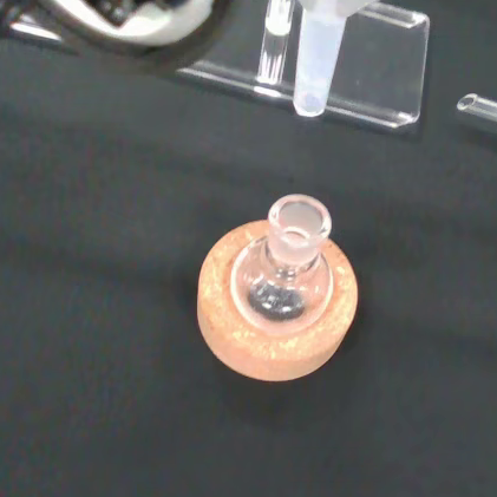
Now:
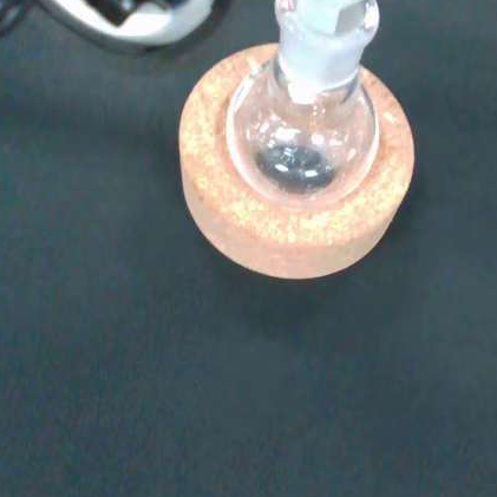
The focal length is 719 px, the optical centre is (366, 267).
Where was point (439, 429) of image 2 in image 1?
[374, 487]
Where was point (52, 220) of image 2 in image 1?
[107, 341]
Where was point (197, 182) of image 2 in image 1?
[210, 317]
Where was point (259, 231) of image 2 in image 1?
[251, 351]
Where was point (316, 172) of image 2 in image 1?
[290, 308]
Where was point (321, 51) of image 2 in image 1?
[294, 244]
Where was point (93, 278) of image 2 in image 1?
[135, 382]
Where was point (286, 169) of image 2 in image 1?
[270, 306]
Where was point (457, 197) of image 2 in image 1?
[390, 320]
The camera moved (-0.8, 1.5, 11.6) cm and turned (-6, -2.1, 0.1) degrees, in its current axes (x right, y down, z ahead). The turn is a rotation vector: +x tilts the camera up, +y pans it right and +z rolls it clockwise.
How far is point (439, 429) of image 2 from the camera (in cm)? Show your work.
Same point in image 1: (374, 487)
Lens distortion: small
Without the rotation = (374, 487) rotated by (6, 2.1, -0.1) degrees = (400, 407)
Parallax in x = 400 - 439 = -39 px
Pixels from centre = 400 - 366 = 34 px
Depth = (focal length · move right - pixels from centre · move ahead) / parallax = (719 · (-0.8) - 34 · 11.6) / (-39) = (-575.2 - 394.4) / (-39) = -969.6 / (-39) = 24.9 cm
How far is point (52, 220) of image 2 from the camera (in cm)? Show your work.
Same point in image 1: (107, 341)
Lens distortion: small
Without the rotation = (107, 341) rotated by (6, 2.1, -0.1) degrees = (138, 265)
Parallax in x = 138 - 52 = 86 px
Pixels from centre = 138 - 366 = -228 px
Depth = (focal length · move right - pixels from centre · move ahead) / parallax = (719 · (-0.8) - (-228) · 11.6) / 86 = (-575.2 - (-2644.8)) / 86 = 2069.6 / 86 = 24.1 cm
